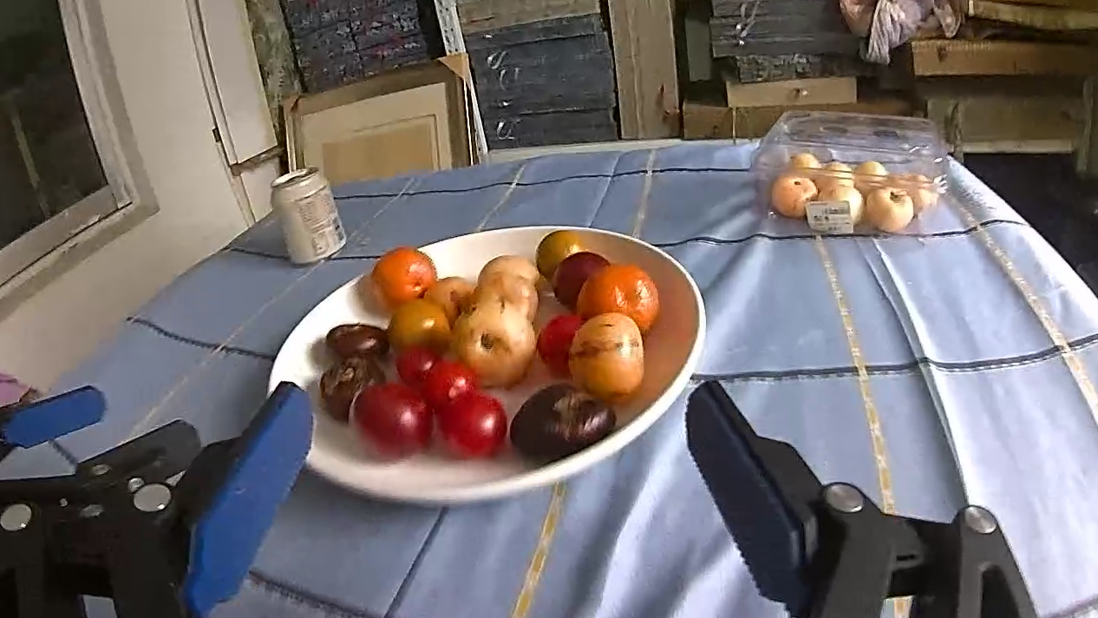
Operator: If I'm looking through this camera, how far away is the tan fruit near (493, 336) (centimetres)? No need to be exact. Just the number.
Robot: 28
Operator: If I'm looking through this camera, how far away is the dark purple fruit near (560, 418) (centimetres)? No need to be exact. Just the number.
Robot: 23
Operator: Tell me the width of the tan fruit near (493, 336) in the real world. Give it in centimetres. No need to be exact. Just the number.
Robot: 5
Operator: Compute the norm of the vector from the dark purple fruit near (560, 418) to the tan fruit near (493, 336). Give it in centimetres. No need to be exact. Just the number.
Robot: 7
